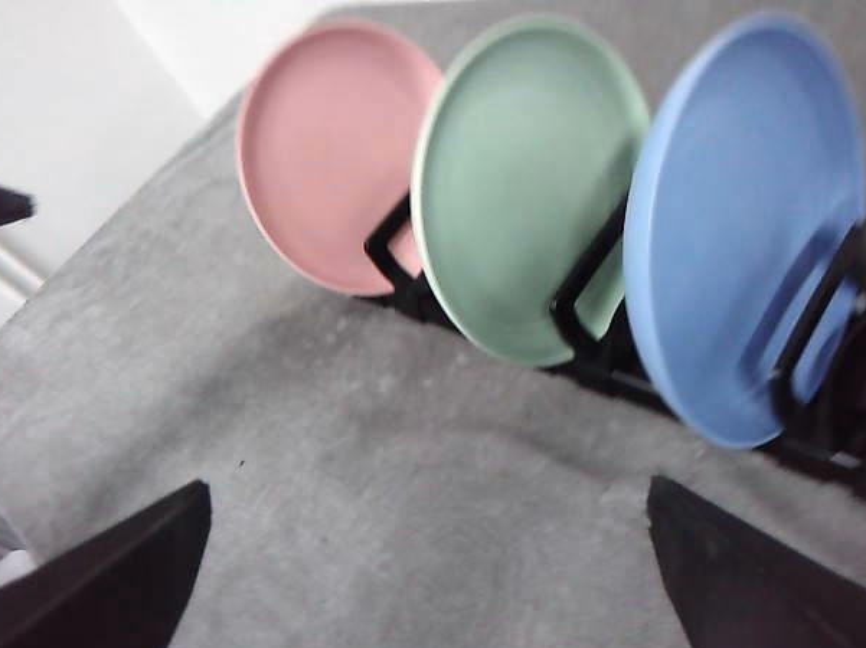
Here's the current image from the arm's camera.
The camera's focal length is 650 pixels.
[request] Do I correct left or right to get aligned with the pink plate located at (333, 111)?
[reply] left
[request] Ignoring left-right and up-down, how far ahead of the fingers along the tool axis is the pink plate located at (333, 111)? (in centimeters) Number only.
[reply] 42
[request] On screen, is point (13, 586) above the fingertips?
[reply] no
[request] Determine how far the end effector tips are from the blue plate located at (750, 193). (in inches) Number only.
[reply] 11
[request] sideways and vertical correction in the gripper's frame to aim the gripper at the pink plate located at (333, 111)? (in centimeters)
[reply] left 7, up 6
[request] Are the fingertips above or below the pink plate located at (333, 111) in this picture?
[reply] below
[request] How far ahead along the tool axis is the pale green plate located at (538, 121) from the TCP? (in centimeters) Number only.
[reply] 31
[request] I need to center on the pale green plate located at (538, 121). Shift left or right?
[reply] right
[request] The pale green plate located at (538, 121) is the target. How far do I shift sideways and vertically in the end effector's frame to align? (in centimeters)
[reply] right 6, up 5
